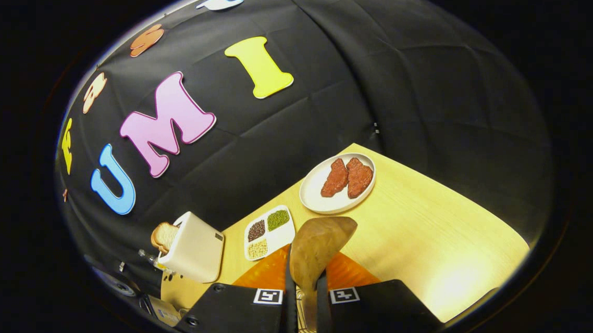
Q: distance camera the wooden spoon @ (318, 251)
Use centimeters. Answer in JSON.
A: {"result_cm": 8.1}
Q: Please compare pixel (429, 161) and pixel (320, 190) and say which is nearer to the camera. Answer in JSON.
A: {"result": "pixel (320, 190)"}
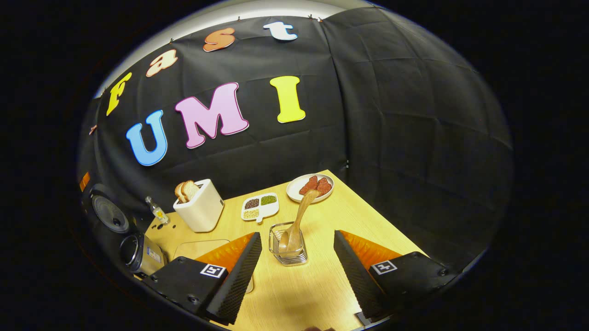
Q: distance camera the wooden table @ (349, 221)
Use centimeters. Answer in JSON.
A: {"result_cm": 40.9}
Q: Please compare the wooden spoon @ (300, 215) and pixel (208, 158) and say which is nearer to the camera. Answer in JSON.
A: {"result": "wooden spoon @ (300, 215)"}
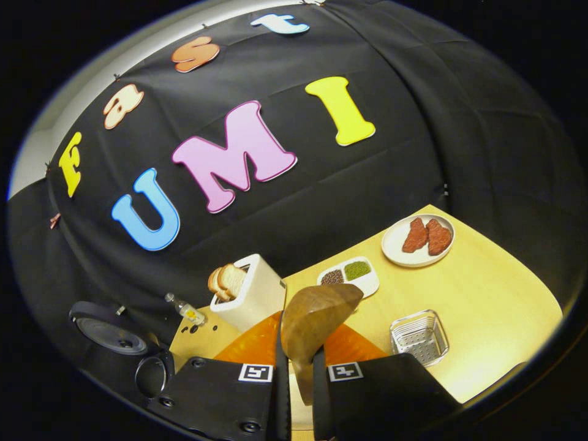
Q: distance camera the toaster @ (247, 291)
Use centimeters. Answer in JSON.
A: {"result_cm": 41.7}
Q: Please compare the dish @ (349, 275) and pixel (285, 155) and say which is nearer to the camera. Answer in JSON.
A: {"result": "dish @ (349, 275)"}
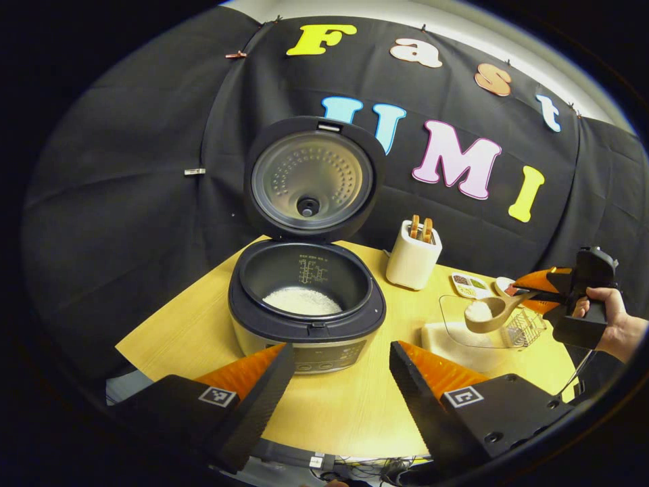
Q: distance camera the open rice cooker @ (306, 297)
Use centimeters. Answer in JSON.
A: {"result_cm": 41.1}
Q: Please compare pixel (496, 151) and pixel (505, 257) and say which is nearer to the camera. Answer in JSON.
A: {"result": "pixel (496, 151)"}
